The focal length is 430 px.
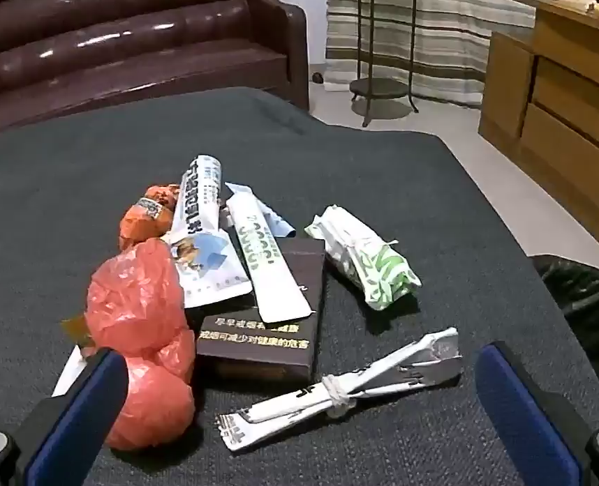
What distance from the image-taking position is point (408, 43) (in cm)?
183.0

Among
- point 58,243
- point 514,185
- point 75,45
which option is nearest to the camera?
point 58,243

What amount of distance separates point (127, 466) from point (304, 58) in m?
1.753

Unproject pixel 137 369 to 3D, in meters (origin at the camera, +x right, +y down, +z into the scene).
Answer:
(-0.065, 0.051, 0.157)

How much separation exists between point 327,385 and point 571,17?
1288 millimetres

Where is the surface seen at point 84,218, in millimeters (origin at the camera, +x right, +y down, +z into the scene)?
(-166, -18, 302)

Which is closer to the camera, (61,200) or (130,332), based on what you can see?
(130,332)

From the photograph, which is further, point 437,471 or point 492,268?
point 492,268

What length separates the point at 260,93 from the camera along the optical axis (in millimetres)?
569

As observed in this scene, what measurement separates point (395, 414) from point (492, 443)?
0.045 m

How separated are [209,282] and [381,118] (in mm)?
1814

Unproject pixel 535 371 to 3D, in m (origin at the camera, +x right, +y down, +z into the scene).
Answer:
(0.115, 0.063, 0.179)

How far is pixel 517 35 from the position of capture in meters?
1.408

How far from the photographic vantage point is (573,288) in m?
0.365

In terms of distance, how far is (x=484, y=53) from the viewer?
1.749m

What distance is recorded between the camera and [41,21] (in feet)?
5.053

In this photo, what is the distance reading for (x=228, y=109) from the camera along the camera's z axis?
524 mm

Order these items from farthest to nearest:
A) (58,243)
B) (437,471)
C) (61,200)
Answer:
(61,200)
(58,243)
(437,471)

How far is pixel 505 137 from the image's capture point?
1517mm

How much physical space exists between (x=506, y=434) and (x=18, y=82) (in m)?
2.125

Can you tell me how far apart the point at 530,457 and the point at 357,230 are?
0.574ft

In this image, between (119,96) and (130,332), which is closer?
(130,332)

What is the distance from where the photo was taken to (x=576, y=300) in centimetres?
36.5
